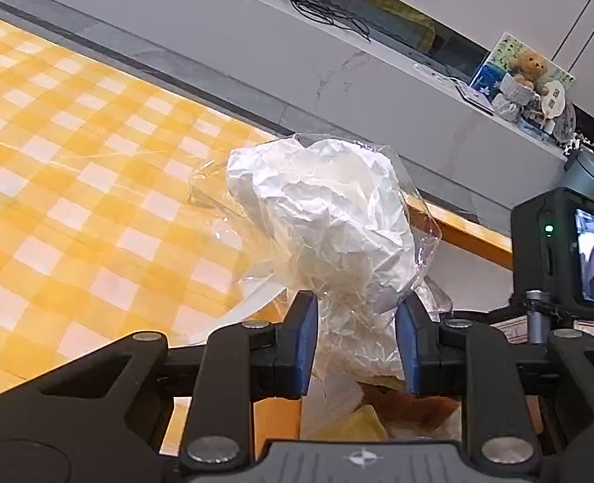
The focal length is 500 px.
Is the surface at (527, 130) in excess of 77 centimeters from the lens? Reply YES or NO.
YES.
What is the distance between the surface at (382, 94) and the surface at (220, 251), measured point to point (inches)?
55.4 inches.
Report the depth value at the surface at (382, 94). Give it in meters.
1.681 meters.
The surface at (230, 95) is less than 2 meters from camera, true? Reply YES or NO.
YES.
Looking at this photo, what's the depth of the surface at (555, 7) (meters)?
1.622 meters.
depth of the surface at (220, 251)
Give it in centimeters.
42.3 centimeters.
